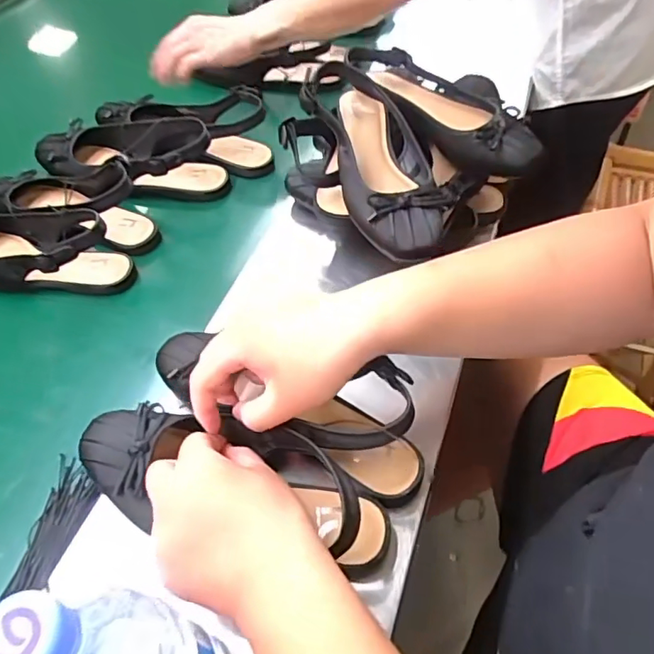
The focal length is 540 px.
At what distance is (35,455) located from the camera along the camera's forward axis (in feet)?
1.57

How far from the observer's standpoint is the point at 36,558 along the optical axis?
16.47 inches

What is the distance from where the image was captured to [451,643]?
1086 mm

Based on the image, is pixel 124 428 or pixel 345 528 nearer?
pixel 345 528

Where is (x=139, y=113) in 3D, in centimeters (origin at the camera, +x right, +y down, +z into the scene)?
(-26.7, -30.4, 76.8)

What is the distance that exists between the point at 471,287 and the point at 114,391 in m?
0.34

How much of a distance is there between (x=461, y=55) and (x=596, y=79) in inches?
15.92

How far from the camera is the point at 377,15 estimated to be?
0.64m

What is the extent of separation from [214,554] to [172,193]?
1.674 ft

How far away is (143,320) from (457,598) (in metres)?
0.90

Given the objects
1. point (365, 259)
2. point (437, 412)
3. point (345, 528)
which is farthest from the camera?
point (365, 259)

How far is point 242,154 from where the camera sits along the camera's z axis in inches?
29.14

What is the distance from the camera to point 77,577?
1.275 ft

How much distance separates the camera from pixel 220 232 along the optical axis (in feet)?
2.30

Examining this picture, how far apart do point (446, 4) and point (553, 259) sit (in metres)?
0.82

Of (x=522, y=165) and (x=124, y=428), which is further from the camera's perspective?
(x=522, y=165)

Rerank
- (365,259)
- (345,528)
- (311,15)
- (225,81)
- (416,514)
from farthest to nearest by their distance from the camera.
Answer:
1. (225,81)
2. (311,15)
3. (365,259)
4. (416,514)
5. (345,528)

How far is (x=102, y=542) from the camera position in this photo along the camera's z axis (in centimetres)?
40.5

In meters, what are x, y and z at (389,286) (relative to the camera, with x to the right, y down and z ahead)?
(0.045, -0.029, 0.389)

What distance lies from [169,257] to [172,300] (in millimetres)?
63

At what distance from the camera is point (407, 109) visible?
54.0 centimetres

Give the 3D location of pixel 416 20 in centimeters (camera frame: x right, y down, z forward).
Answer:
(16.9, -58.4, 102.6)

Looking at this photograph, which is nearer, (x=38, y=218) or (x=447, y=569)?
(x=38, y=218)
